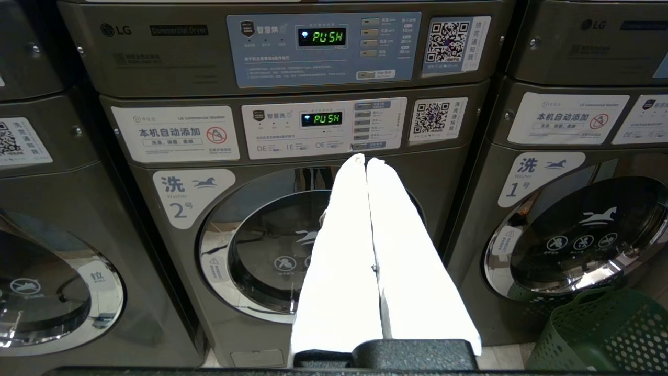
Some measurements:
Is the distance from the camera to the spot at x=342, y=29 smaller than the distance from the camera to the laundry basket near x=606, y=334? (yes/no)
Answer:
yes
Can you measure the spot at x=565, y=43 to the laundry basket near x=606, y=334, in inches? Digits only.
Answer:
45.1
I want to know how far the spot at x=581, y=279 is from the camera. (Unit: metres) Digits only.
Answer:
0.980
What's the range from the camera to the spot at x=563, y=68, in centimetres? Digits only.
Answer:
58.1
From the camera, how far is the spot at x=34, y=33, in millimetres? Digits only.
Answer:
487
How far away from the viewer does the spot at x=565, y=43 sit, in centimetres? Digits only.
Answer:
55.5
